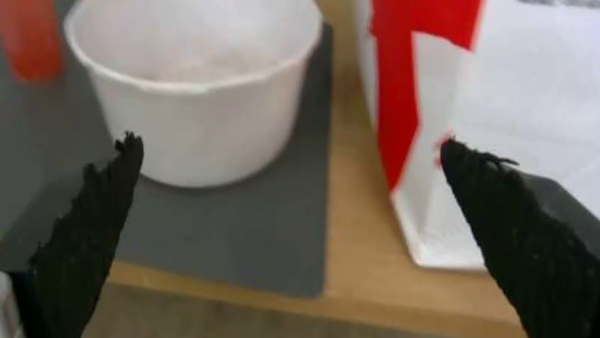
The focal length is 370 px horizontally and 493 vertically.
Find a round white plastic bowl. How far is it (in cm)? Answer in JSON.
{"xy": [195, 49], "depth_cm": 46.8}
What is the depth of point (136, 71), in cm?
42.9
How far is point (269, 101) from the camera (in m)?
0.302
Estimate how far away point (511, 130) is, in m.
0.230
